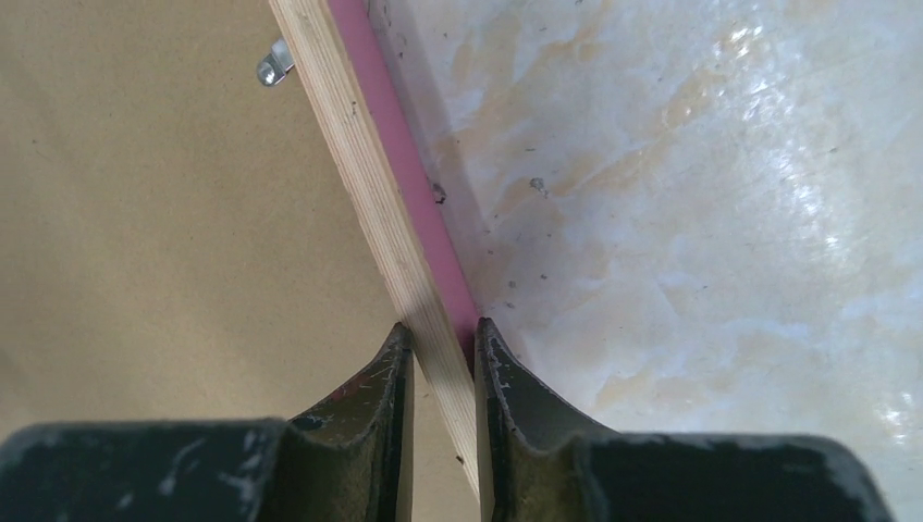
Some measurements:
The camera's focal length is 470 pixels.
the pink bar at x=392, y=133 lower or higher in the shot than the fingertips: higher
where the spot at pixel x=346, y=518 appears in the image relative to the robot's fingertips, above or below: below
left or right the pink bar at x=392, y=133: left
